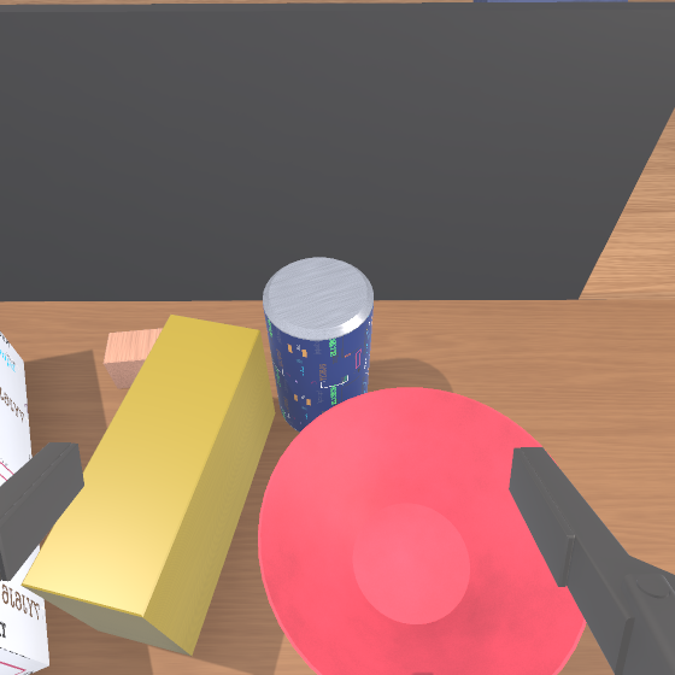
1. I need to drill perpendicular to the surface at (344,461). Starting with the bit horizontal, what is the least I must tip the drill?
Roughly 40°
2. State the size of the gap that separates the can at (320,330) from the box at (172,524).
Roughly 0.004 m
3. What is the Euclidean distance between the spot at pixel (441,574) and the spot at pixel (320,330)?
Roughly 0.169 m
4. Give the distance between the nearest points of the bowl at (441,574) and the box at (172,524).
Roughly 0.026 m
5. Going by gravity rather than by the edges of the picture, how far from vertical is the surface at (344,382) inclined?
Roughly 0°
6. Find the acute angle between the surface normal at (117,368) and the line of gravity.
Roughly 89°
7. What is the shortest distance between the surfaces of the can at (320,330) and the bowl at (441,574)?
Roughly 0.009 m
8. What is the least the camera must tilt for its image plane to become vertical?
Roughly 51°
